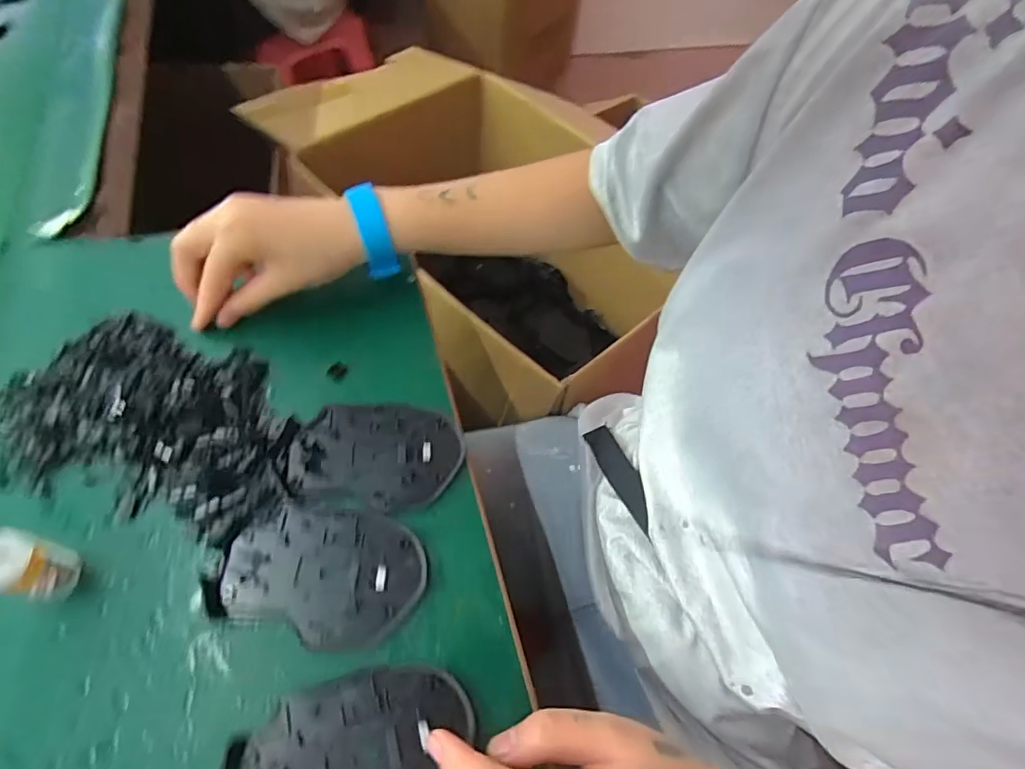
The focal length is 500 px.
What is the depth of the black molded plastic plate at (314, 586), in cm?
29.0
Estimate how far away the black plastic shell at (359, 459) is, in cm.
33.3
